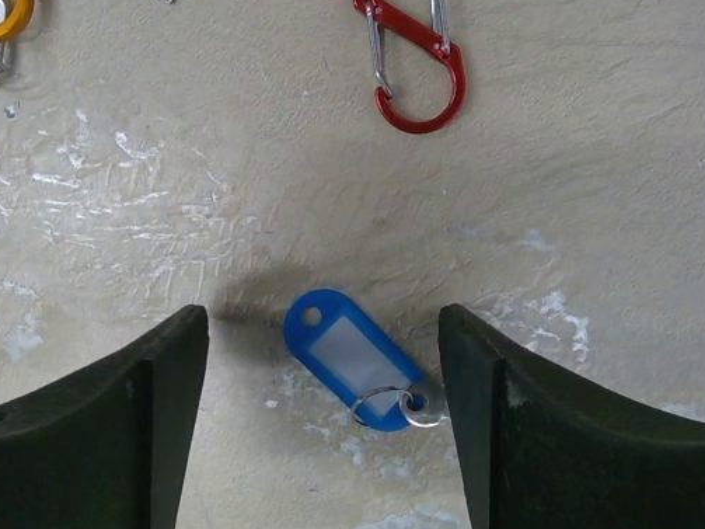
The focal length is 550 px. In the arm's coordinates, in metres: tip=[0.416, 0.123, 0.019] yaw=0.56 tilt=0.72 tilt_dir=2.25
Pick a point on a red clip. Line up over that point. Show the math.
Red clip: pixel (418, 125)
Spot straight below the gripper: (323, 313)
Gap right in the image: about 0.025 m
Gap up in the image: about 0.051 m
Image right, in the arm's axes = (cos(yaw), sin(yaw)) = (cos(0.56), sin(0.56)) = (0.847, 0.531)
Image up, in the arm's axes = (-sin(yaw), cos(yaw)) = (-0.531, 0.847)
Move = gap right * image right + gap up * image up = 0.025 * (0.847, 0.531) + 0.051 * (-0.531, 0.847) = (-0.006, 0.056) m
New position = tip + move = (0.416, 0.123) + (-0.006, 0.056) = (0.410, 0.179) m
Distance to move = sqrt((-0.006)^2 + 0.056^2) = 0.056 m
Lined up before the move (within 0.02 m)? 0.056 >= 0.02, so no
